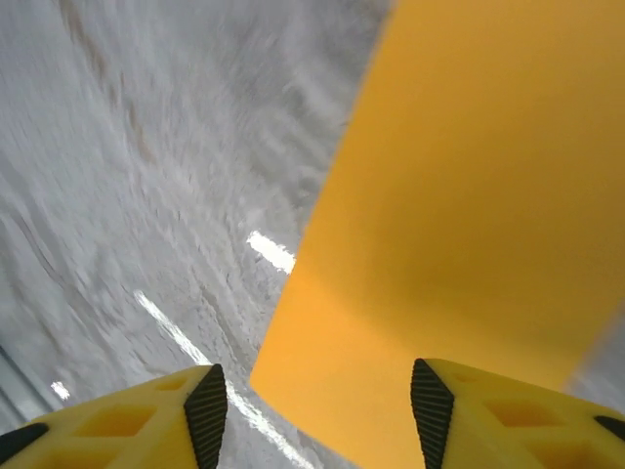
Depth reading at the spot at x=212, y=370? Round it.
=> Somewhere near 9 cm.
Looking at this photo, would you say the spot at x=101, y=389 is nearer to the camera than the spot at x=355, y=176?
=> no
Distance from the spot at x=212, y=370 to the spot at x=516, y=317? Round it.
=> Somewhere around 9 cm.
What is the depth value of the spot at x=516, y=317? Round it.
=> I'd estimate 12 cm.
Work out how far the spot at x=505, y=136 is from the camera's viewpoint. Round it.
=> About 11 cm from the camera.
